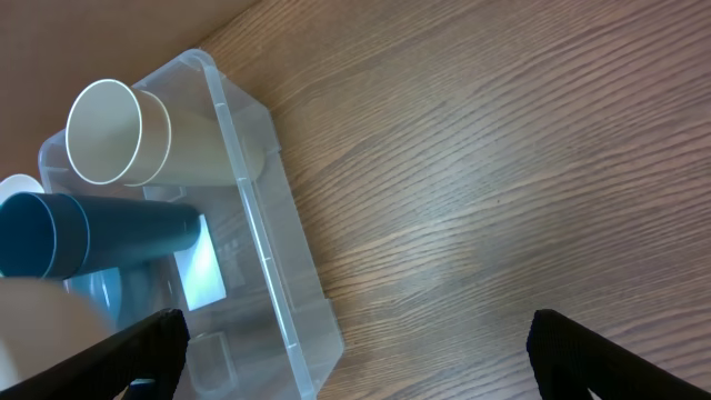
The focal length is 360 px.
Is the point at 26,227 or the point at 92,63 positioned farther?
the point at 92,63

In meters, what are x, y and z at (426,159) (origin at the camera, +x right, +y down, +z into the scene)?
(0.085, -0.045, 0.419)

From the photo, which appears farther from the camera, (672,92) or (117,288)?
(117,288)

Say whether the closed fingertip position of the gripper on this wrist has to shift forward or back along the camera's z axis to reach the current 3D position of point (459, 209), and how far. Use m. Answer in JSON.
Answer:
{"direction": "forward", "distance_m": 0.310}

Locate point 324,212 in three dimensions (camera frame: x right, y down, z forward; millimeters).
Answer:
(-35, 18, 459)

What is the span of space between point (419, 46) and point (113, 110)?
33.1 centimetres

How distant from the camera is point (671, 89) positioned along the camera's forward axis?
34.3 cm

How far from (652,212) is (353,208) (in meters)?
0.30

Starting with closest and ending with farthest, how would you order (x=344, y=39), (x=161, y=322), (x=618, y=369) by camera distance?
(x=618, y=369) → (x=161, y=322) → (x=344, y=39)

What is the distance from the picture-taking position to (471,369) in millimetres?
393

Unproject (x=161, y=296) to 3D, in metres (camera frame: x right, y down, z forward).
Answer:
(-0.287, 0.147, 0.540)

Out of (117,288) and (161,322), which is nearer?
(161,322)

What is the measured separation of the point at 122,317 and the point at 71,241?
20.0cm

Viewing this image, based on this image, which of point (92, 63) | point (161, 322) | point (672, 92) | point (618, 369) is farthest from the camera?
point (92, 63)

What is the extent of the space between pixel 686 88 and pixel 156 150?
490mm

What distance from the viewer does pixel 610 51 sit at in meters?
0.36

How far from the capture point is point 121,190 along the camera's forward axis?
57.7cm

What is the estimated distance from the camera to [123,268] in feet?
1.61

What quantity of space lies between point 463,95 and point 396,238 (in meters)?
0.18

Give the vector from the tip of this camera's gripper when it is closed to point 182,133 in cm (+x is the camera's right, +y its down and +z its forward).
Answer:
(-15.7, -9.5, 23.8)

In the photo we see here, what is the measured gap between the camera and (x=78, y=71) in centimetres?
50.1

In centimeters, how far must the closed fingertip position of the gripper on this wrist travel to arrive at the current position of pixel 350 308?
36.2

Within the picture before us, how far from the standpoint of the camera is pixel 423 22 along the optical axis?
0.43m

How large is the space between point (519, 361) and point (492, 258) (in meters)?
0.11

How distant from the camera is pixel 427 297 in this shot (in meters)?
0.41

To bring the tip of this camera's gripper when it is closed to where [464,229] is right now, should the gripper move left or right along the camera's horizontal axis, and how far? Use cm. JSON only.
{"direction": "right", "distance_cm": 12.6}

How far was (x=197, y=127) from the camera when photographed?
1.175 feet
